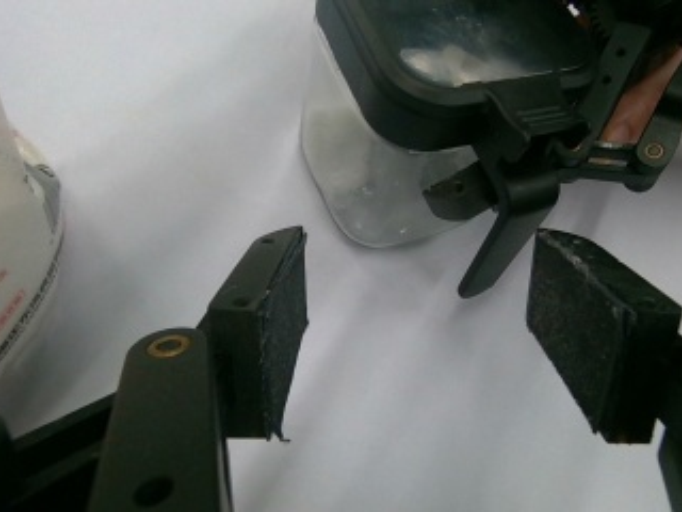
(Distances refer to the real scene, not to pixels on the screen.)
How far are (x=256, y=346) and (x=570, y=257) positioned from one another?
0.193ft

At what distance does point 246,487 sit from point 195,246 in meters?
0.088

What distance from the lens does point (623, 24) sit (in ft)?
0.458

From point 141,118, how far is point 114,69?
29mm

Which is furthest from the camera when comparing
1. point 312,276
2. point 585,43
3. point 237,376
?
point 312,276

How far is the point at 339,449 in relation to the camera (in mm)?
160

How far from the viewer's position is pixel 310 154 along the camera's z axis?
0.195 meters

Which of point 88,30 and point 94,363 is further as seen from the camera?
point 88,30

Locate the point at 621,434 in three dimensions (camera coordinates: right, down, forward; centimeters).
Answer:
(4.6, 2.9, 7.2)

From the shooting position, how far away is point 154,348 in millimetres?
71

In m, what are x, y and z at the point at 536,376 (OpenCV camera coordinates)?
(0.080, 0.050, 0.185)

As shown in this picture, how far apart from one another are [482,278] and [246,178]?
0.106 m

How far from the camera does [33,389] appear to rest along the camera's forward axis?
5.97 inches

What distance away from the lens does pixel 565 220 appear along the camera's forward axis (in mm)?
224

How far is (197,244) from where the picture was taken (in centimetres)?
18.2

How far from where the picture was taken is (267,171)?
20.2cm

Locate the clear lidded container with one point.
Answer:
(380, 161)
